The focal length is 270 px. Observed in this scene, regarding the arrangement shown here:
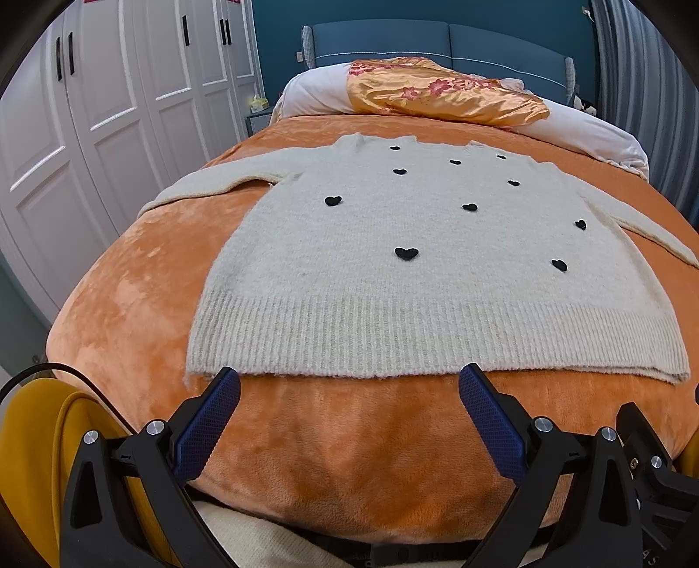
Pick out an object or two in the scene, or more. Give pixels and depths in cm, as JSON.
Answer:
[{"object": "orange floral cloth", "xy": [441, 92], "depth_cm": 70.7}, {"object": "orange bed cover", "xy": [131, 306], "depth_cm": 20.4}, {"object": "cream knit sweater", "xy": [419, 279], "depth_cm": 19.7}]

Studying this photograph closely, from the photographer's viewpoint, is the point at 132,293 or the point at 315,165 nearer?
the point at 132,293

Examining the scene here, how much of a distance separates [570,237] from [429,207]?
17.5 cm

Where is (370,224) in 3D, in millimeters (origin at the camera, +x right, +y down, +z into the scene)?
(18, -66, 257)

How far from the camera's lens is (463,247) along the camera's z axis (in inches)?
8.80

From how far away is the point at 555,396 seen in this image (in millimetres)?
129

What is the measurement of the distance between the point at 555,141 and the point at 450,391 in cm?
103.3

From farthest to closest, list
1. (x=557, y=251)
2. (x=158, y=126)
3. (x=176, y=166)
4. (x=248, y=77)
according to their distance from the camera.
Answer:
(x=248, y=77) > (x=176, y=166) > (x=158, y=126) > (x=557, y=251)

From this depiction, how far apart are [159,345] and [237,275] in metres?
0.089

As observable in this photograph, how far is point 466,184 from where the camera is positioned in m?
0.326

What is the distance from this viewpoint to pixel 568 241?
0.223 metres

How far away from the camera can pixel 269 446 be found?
128 mm

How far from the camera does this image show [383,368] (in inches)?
5.87

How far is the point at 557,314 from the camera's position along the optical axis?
6.27 inches

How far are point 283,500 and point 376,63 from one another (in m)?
1.198

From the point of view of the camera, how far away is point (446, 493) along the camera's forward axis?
0.104 m

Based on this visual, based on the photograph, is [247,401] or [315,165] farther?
[315,165]

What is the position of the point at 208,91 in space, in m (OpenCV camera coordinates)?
(-0.831, -1.165, 1.064)
